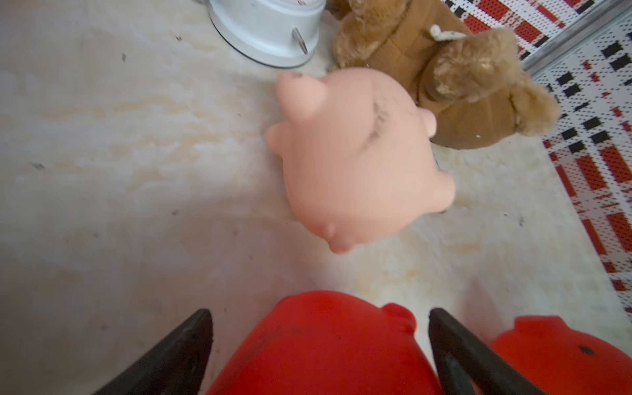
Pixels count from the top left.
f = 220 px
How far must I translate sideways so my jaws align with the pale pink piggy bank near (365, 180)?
That's 1.0 in to the right.
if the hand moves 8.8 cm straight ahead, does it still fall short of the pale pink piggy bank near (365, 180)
no
